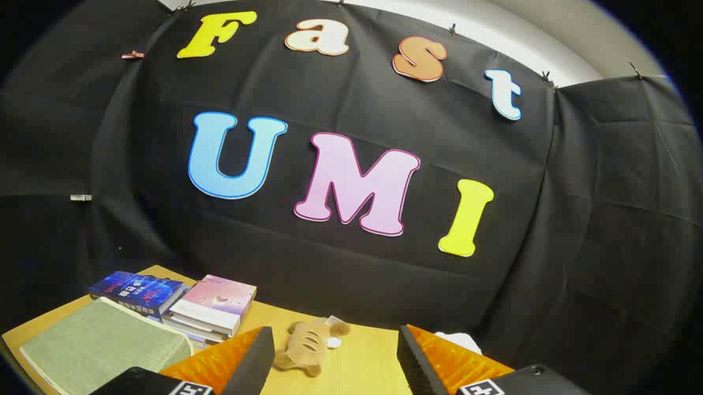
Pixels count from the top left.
As the crow flies, the blue book near (141,292) to the wooden table near (366,388) is 643 mm.
Ranking the tan plush toy near (307,347) and the spot at (367,258) by depth, the farther comes out as the spot at (367,258).
Relative to the camera, the spot at (393,354) sits at a depth of 587 mm.
